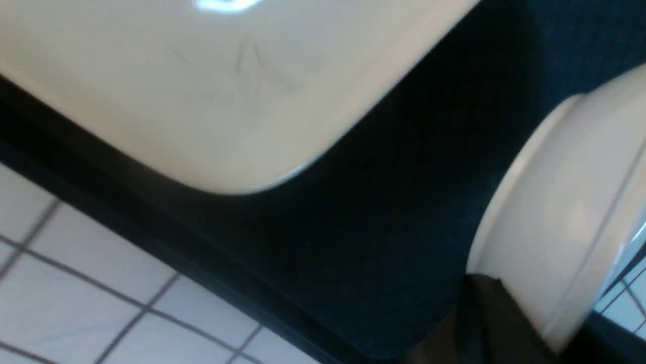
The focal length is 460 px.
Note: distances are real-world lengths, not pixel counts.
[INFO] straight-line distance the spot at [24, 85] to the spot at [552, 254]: 13.1 cm
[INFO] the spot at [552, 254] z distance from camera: 9.3 cm
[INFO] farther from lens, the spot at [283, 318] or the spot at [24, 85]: The spot at [283, 318]
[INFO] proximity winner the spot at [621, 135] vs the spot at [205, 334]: The spot at [621, 135]
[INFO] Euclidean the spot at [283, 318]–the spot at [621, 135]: 15.1 cm
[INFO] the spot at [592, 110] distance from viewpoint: 9.8 cm
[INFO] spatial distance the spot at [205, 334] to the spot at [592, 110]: 16.3 cm
